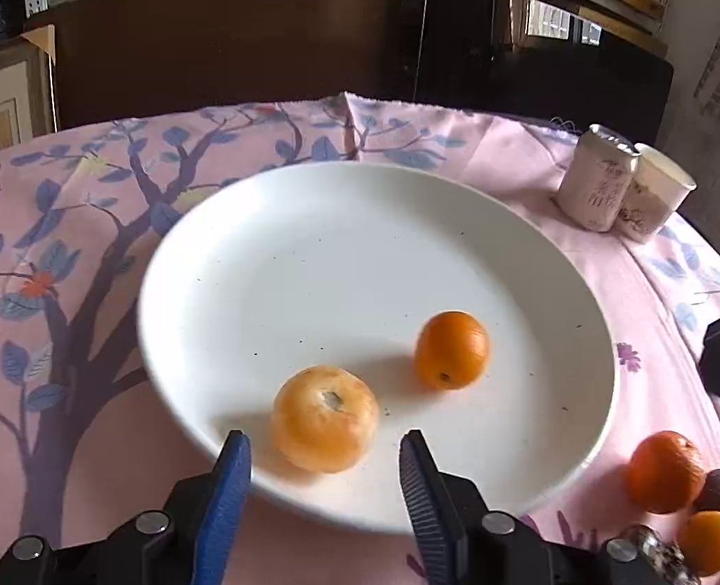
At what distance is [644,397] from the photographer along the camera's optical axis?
0.231m

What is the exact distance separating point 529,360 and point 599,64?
49.78 inches

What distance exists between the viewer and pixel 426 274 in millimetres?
275

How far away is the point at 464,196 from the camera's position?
11.95 inches

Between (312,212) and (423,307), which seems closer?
(423,307)

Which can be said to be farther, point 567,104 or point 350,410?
point 567,104

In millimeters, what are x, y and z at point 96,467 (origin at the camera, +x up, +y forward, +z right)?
(-76, 152, -116)

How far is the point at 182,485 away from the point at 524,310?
0.229 meters

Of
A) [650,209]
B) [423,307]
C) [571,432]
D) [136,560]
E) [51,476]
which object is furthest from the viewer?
[650,209]

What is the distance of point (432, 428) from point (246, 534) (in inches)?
3.82

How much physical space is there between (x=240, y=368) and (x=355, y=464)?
7.9 cm

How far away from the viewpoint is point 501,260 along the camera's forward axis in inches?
11.20

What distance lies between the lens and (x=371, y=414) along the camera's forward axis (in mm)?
160

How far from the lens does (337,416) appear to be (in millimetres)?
151

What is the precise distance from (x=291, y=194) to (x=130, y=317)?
0.437 ft

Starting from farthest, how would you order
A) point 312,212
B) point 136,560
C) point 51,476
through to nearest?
point 312,212
point 51,476
point 136,560

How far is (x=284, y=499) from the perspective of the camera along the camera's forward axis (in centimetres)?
12.7

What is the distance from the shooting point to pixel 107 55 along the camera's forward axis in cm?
74.3

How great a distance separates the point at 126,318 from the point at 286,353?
0.094m

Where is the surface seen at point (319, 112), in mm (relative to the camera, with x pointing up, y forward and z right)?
(196, 435, -40)

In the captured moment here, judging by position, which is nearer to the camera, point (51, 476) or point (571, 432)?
point (51, 476)

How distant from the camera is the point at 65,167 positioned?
0.315 m

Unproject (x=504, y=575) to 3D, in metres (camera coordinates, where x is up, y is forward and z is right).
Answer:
(-0.048, 0.060, 0.027)
